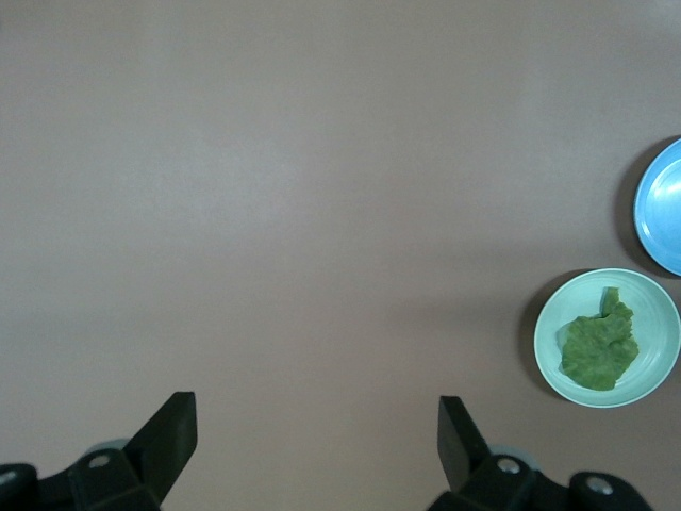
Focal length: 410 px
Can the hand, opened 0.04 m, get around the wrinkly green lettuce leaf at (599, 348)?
no

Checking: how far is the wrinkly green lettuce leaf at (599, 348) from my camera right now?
Depth: 57.7 cm.

